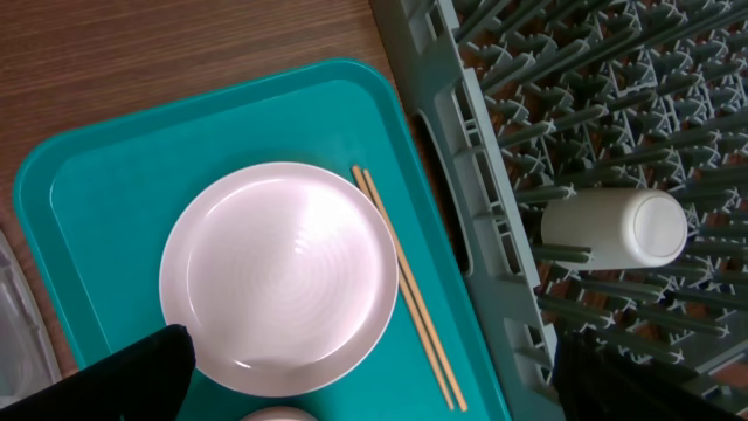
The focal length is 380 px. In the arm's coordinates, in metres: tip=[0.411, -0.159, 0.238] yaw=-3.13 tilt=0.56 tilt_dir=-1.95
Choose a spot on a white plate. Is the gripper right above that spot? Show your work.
White plate: at (278, 281)
Where the gripper would land: (308, 267)
Error right in the image ≈ -0.025 m
Error up in the image ≈ -0.012 m
Image right, in the arm's axes = (cos(yaw), sin(yaw)) = (cos(-3.13), sin(-3.13)) = (-1.000, -0.012)
Image up, in the arm's axes = (-sin(yaw), cos(yaw)) = (0.012, -1.000)
Move = error right × image right + error up × image up = -0.025 × (-1.000, -0.012) + (-0.012) × (0.012, -1.000) = (0.025, 0.012) m
Target = tip + move = (0.411, -0.159) + (0.025, 0.012) = (0.436, -0.147) m
Distance to move = √(0.025² + 0.012²) = 0.028 m
Lined up (within 0.02 m)? 0.028 ≥ 0.02, so no
